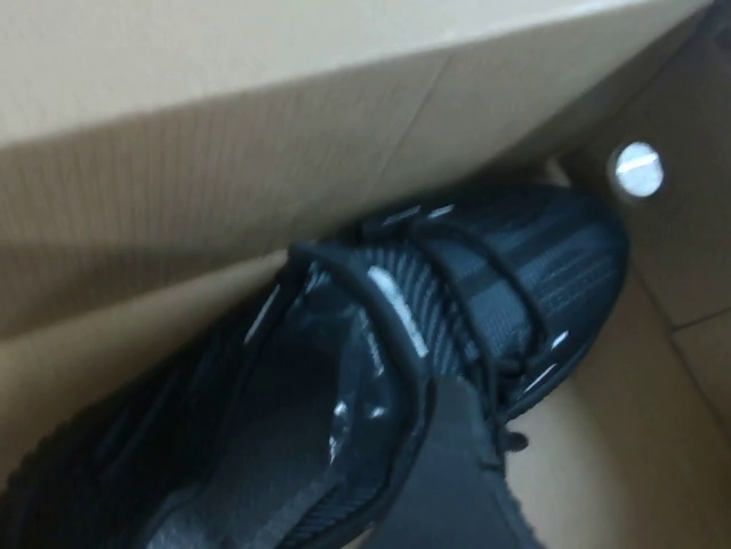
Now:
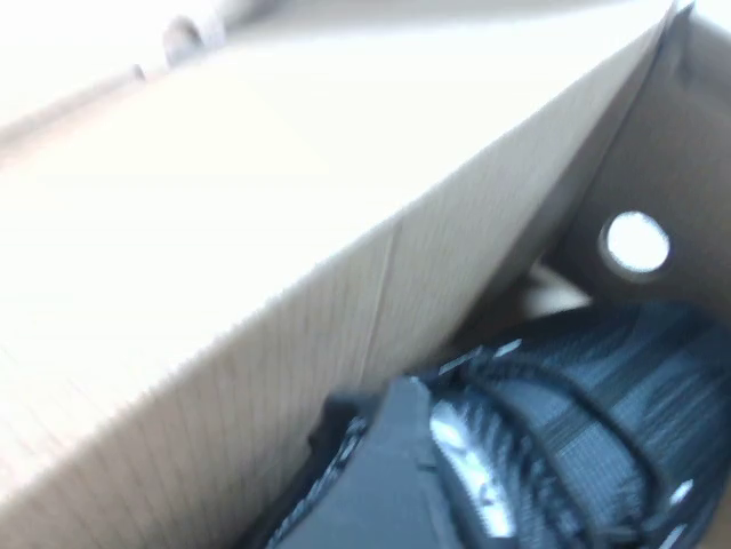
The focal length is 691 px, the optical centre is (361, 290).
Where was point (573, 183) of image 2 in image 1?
[606, 99]
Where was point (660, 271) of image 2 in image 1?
[645, 200]
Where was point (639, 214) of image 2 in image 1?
[648, 147]
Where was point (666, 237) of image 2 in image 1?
[661, 173]
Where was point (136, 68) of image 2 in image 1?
out of view
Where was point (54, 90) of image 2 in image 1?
out of view
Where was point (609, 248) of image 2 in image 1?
[615, 169]
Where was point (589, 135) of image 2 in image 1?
[633, 61]
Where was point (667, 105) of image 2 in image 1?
[703, 60]
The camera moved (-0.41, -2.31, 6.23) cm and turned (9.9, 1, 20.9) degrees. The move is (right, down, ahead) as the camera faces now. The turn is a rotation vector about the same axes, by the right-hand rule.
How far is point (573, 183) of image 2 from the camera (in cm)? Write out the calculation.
Same point in image 1: (606, 99)
Lens distortion: small
Corrected for the turn = (606, 99) rotated by (-9.9, -1, -20.9) degrees = (524, 153)
Parallax in x = 524 − 573 = -49 px
Pixels from centre = 524 − 361 = 163 px
Depth = (focal length × move right − pixels from centre × move ahead) / parallax = (691 × (-0.41) − 163 × 6.23) / (-49) = (-283.31 − 1015.49) / (-49) = -1298.8 / (-49) = 26.5 cm
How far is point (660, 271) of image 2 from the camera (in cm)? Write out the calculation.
Same point in image 1: (645, 200)
Lens distortion: small
Corrected for the turn = (645, 200) rotated by (-9.9, -1, -20.9) degrees = (598, 227)
Parallax in x = 598 − 660 = -62 px
Pixels from centre = 598 − 361 = 237 px
Depth = (focal length × move right − pixels from centre × move ahead) / parallax = (691 × (-0.41) − 237 × 6.23) / (-62) = (-283.31 − 1476.51) / (-62) = -1759.82 / (-62) = 28.4 cm
